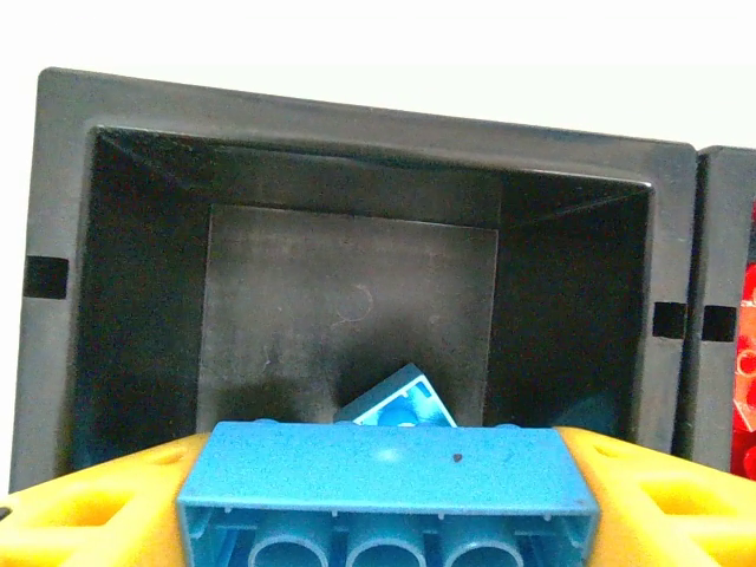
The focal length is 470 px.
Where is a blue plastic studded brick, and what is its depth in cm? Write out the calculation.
Position in the image: (277, 495)
Edges: (180, 493), (591, 493)
Size in pixels = 591 - 180 = 411 px
Real size: about 6.1 cm
Distance = focal length * real size / size in pixels = 470 * 6.1 / 411 = 7.0 cm
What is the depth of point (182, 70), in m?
0.151
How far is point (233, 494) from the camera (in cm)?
6.7
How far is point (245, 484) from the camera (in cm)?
6.9
